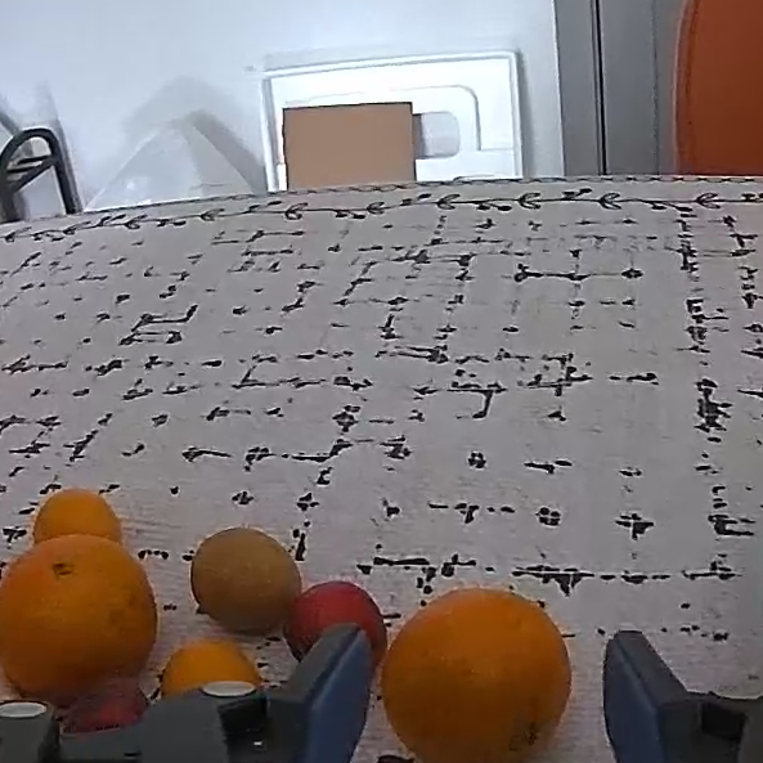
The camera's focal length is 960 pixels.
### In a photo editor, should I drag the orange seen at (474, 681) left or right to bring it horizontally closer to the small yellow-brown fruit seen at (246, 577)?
left

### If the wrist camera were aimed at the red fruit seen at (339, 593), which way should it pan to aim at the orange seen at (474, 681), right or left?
right

